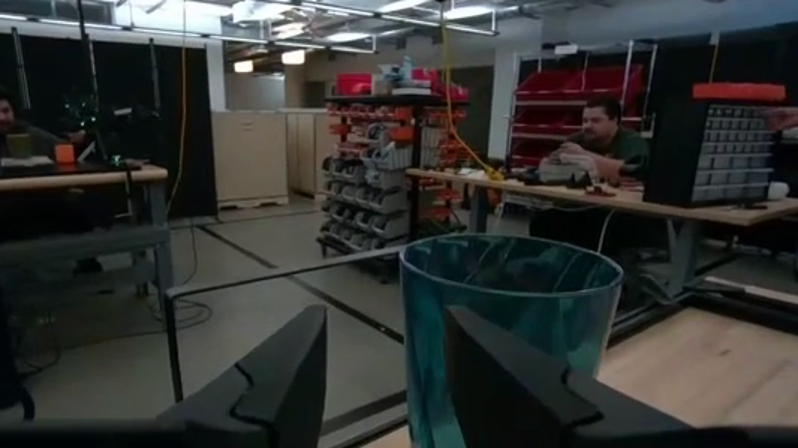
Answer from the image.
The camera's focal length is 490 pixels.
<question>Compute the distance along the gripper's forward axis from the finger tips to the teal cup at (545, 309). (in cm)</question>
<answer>5.4 cm</answer>
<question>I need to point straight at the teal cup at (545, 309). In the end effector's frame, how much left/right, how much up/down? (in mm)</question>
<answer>57 mm right, 22 mm down</answer>
